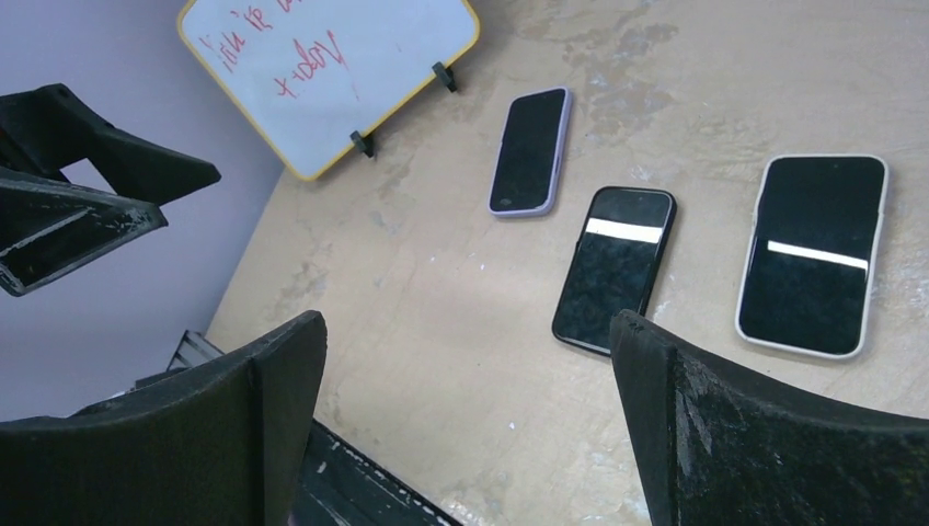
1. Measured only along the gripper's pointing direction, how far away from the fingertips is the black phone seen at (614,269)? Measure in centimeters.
~17.6 cm
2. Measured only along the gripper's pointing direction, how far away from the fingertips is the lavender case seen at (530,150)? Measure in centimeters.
~33.5 cm
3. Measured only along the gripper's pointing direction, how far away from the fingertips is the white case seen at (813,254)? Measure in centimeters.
~13.5 cm
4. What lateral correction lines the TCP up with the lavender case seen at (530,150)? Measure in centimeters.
right by 6.3 cm
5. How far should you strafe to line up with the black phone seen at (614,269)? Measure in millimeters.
right by 123 mm
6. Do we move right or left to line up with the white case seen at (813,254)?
right
